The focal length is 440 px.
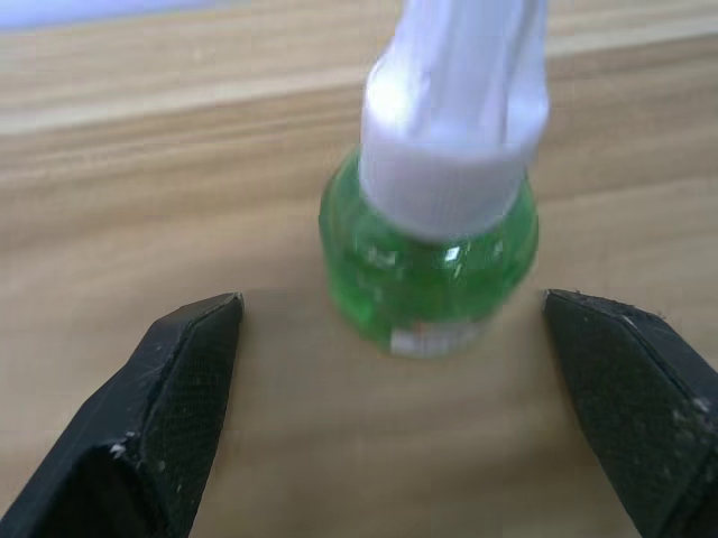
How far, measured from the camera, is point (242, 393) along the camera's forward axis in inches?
3.83

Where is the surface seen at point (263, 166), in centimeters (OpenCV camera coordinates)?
(-2.8, -3.0, 13.1)

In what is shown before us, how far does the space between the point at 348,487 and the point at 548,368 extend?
0.051 metres

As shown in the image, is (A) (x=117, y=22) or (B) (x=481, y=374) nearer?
(B) (x=481, y=374)

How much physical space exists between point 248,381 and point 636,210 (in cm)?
11.0

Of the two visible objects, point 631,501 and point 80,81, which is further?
point 80,81

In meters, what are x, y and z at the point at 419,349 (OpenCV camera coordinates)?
(0.013, 0.017, 0.095)

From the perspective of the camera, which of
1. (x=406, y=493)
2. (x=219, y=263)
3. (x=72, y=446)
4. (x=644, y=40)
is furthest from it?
(x=644, y=40)

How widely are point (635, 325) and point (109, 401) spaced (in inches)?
3.19

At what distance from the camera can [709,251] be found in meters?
0.112

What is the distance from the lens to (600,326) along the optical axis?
7.8 centimetres

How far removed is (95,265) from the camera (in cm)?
11.5

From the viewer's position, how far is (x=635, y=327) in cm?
7.1

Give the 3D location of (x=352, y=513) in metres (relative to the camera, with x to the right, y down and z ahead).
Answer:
(-0.001, 0.048, 0.087)

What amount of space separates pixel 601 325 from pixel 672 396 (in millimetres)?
18

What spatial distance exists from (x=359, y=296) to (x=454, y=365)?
1.20 inches

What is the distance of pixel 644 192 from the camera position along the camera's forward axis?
12.2 centimetres

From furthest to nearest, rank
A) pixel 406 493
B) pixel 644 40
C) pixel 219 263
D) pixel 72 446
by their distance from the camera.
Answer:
pixel 644 40 → pixel 219 263 → pixel 406 493 → pixel 72 446

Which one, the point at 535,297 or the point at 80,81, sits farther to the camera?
the point at 80,81

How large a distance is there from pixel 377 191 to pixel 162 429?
45 mm

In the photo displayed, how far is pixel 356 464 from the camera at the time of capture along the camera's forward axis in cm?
9.1

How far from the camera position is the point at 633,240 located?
11.5 centimetres

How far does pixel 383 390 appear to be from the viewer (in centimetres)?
9.7
